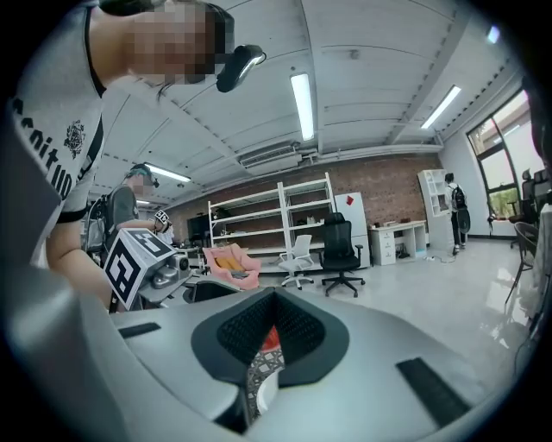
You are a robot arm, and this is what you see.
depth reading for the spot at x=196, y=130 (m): 1.47
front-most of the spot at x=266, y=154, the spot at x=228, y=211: spot at x=266, y=154
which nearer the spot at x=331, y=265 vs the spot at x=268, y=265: spot at x=331, y=265
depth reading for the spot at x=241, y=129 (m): 1.82
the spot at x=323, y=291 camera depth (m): 1.52
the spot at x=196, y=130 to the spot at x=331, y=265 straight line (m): 2.55
